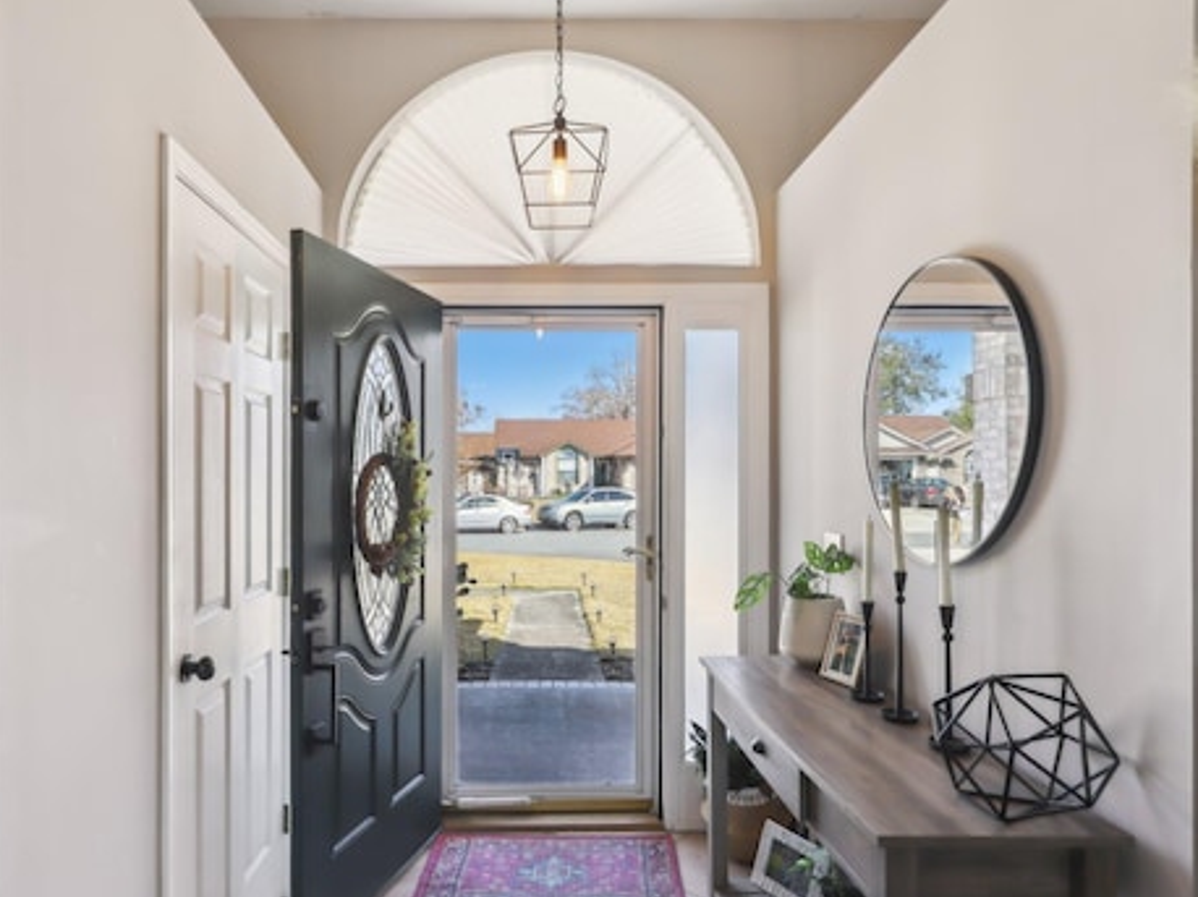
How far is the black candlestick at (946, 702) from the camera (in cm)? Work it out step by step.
Opposite edges: (939, 605), (951, 757)
True size: about 32.1 cm
Apparent size = sqrt((951 - 939)^2 + (757 - 605)^2) = 152 px
Focal length: about 740 px
Distance from the camera = focal length * true size / apparent size = 740 * 32.1 / 152 = 156.3 cm
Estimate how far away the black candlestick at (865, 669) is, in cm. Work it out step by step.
Opposite edges: (861, 599), (871, 704)
True size: about 27.0 cm
Apparent size = sqrt((871 - 861)^2 + (704 - 599)^2) = 105 px
Distance from the camera = focal length * true size / apparent size = 740 * 27.0 / 105 = 190.3 cm
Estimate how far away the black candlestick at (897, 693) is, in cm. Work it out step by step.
Opposite edges: (893, 571), (904, 725)
True size: about 35.8 cm
Apparent size = sqrt((904 - 893)^2 + (725 - 571)^2) = 154 px
Distance from the camera = focal length * true size / apparent size = 740 * 35.8 / 154 = 172.0 cm
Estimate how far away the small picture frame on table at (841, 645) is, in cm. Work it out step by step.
Opposite edges: (856, 612), (836, 683)
True size: about 20.1 cm
Apparent size = sqrt((856 - 836)^2 + (683 - 612)^2) = 74 px
Distance from the camera = focal length * true size / apparent size = 740 * 20.1 / 74 = 201.0 cm
